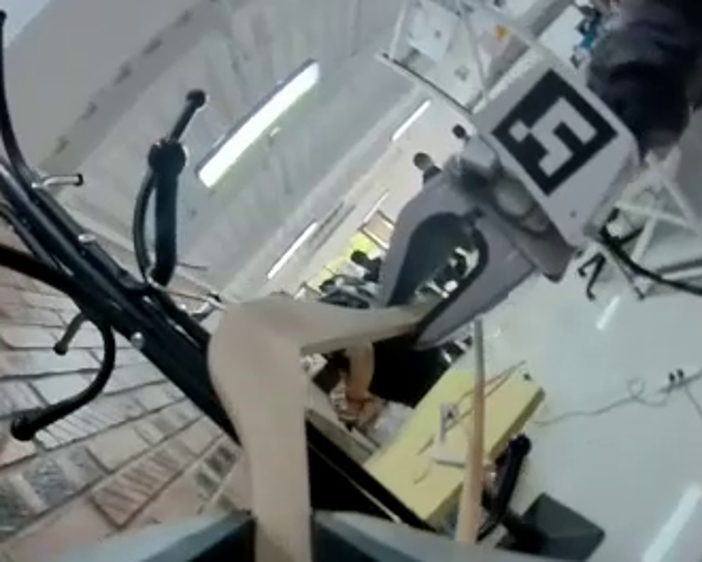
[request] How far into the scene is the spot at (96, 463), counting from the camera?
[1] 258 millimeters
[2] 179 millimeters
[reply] 1
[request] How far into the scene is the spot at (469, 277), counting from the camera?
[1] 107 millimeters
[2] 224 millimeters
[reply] 2
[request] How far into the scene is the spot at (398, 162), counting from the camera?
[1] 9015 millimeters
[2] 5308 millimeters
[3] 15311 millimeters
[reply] 2
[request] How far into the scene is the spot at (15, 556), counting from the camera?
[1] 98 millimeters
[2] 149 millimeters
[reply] 1
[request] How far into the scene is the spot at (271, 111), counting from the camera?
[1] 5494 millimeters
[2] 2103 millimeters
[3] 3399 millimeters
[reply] 2
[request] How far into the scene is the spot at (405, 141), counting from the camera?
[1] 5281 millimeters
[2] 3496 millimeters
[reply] 1
